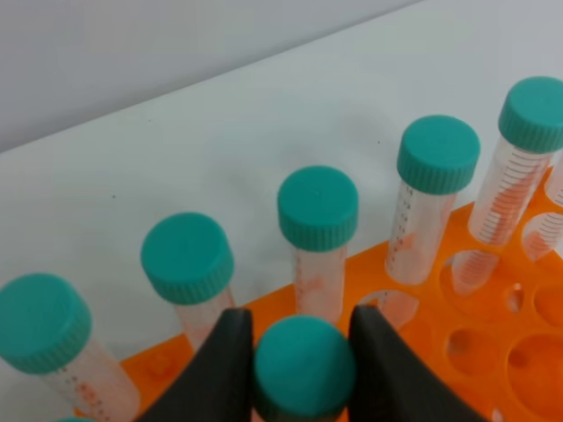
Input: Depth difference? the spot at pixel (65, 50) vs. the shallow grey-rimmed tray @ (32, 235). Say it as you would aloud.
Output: shallow grey-rimmed tray not visible
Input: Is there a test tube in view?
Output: yep
